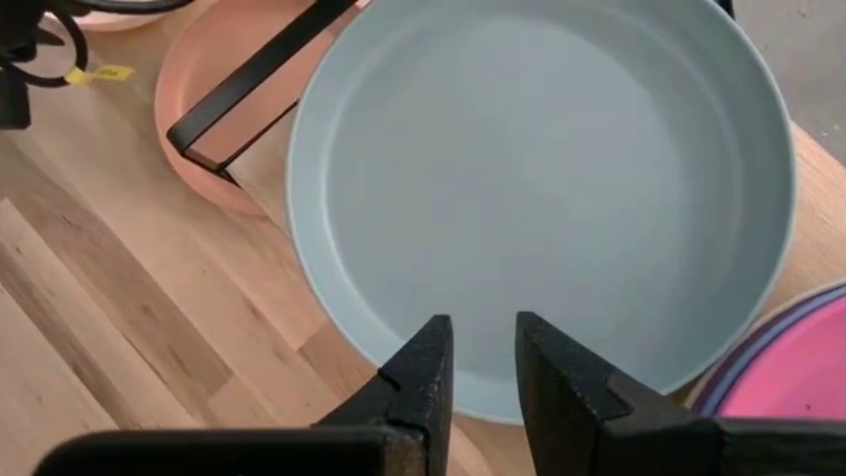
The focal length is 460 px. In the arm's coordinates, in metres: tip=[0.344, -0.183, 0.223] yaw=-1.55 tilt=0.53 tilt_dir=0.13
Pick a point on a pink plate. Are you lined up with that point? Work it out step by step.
Pink plate: pixel (815, 379)
Going straight down, the gripper lands at: (479, 332)
Gap right in the picture ≈ 0.116 m
Gap up in the picture ≈ -0.015 m
Picture right, in the arm's axes = (cos(yaw), sin(yaw)) = (cos(-1.55), sin(-1.55)) = (0.021, -1.000)
Picture up, in the arm's axes = (-sin(yaw), cos(yaw)) = (1.000, 0.021)
Move = gap right · picture right + gap up · picture up = 0.116 · (0.021, -1.000) + (-0.015) · (1.000, 0.021) = (-0.013, -0.116) m
Target = tip + move = (0.344, -0.183) + (-0.013, -0.116) = (0.331, -0.299) m
Length of the move = √((-0.013)² + (-0.116)²) = 0.117 m
Lined up (within 0.02 m)? 0.117 ≥ 0.02, so no
